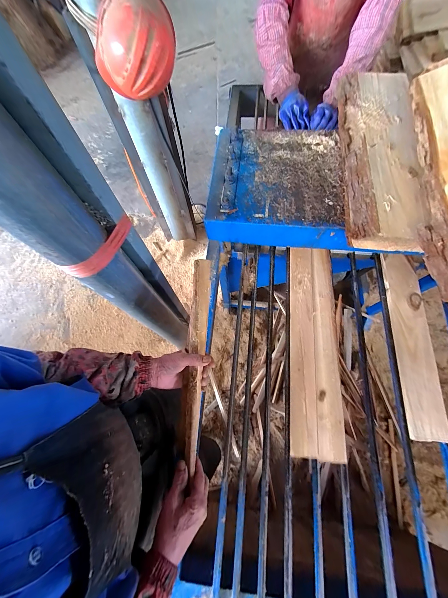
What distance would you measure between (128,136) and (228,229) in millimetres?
833

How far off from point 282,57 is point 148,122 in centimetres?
52.2

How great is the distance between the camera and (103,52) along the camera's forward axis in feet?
2.082

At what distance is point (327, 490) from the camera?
3.544 ft

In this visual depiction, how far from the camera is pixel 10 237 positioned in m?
1.868

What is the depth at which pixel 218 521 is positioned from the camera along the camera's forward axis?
0.410 meters

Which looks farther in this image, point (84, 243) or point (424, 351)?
point (424, 351)

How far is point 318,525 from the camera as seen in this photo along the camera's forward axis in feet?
1.317

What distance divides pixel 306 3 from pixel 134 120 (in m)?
0.673

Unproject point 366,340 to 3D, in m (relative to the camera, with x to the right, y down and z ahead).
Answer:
(0.889, 0.257, 1.344)

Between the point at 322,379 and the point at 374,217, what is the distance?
0.347m

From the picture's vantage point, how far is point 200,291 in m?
0.510

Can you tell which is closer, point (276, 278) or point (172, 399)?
point (172, 399)

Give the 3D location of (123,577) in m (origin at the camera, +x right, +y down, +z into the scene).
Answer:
(-0.125, 0.345, 0.268)

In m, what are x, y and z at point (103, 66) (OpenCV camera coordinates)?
(-0.383, -0.737, 0.686)

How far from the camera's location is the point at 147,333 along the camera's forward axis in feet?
4.769

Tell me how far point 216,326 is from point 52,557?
115.9 cm

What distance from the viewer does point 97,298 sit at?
5.087 feet

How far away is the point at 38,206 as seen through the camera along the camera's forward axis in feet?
0.946

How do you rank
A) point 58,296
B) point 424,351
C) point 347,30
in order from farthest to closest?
point 58,296, point 347,30, point 424,351

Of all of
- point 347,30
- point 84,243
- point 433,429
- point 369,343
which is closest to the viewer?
point 84,243

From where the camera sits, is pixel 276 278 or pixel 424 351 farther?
pixel 276 278

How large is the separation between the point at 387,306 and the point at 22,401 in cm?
69.4
